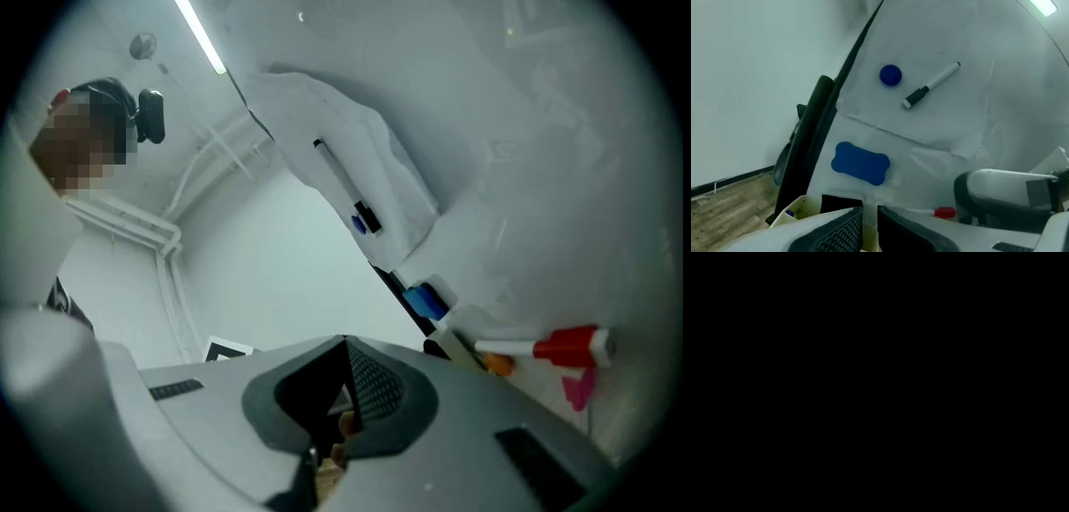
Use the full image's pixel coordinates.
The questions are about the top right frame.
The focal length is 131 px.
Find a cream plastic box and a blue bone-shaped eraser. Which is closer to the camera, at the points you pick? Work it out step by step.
Cream plastic box: at (790, 212), depth ≈ 13.9 cm
Blue bone-shaped eraser: at (860, 163), depth ≈ 16.3 cm
Depths: 13.9 < 16.3
Closer: cream plastic box
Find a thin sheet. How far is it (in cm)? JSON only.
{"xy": [933, 129], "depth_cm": 16.2}
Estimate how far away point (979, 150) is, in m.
0.163
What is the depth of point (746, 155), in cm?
114.9
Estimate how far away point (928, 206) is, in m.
0.168
